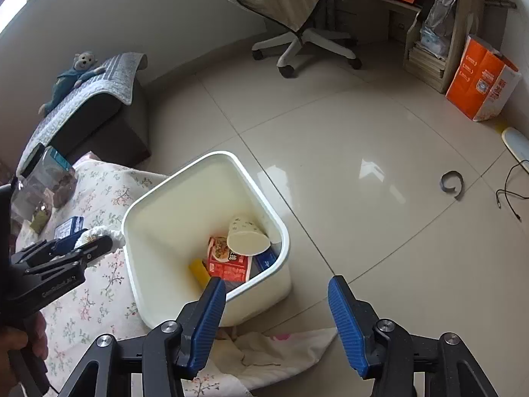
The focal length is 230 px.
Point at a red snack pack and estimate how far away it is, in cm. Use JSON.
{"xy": [224, 263], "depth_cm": 44.2}
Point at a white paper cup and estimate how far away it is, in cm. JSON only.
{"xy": [245, 238], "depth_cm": 44.1}
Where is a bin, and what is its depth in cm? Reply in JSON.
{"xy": [169, 226], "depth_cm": 40.7}
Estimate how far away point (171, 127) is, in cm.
88.0
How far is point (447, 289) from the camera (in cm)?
43.1
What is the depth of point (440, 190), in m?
0.549
